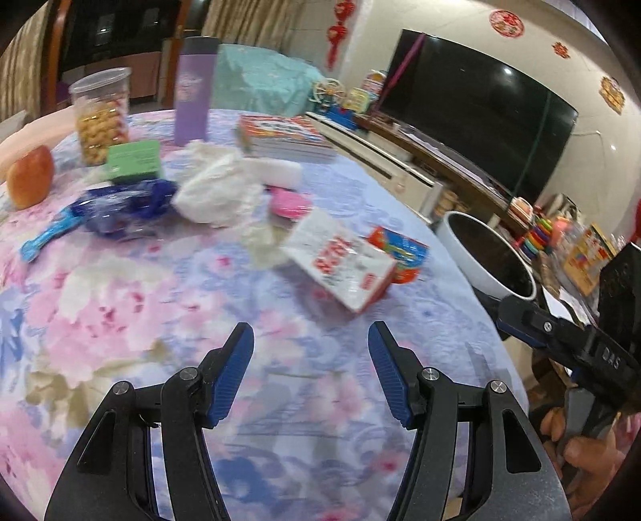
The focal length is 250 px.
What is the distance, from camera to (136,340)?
0.435 feet

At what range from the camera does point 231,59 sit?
59.87 inches

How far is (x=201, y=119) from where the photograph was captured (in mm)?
340

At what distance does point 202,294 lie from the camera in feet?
0.568

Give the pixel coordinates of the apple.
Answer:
[29,176]

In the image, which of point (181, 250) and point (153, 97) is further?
point (153, 97)

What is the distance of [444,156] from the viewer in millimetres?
1177

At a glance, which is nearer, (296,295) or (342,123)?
(296,295)

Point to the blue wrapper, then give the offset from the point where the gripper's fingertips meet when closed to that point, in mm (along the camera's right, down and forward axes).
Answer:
(119, 202), offset (-149, -83, 19)

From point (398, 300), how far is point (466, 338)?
87 millimetres

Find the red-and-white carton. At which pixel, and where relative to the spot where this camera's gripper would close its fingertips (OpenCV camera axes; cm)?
[344, 261], offset (2.7, -3.7, 5.6)

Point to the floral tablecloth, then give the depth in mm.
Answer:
(119,320), 137 mm

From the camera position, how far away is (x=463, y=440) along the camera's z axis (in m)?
0.130

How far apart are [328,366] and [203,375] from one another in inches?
4.07

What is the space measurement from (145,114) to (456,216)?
775 millimetres

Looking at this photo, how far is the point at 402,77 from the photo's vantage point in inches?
46.22

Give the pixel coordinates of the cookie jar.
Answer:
(102,116)

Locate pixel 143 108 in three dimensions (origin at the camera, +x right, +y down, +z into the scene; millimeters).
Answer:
(-2062, -1935, 2119)

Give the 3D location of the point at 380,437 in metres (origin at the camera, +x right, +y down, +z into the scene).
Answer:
(0.047, 0.114, 0.127)

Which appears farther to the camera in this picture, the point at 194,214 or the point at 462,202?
the point at 462,202

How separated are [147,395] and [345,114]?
1.909 metres

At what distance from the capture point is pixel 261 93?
4.828ft
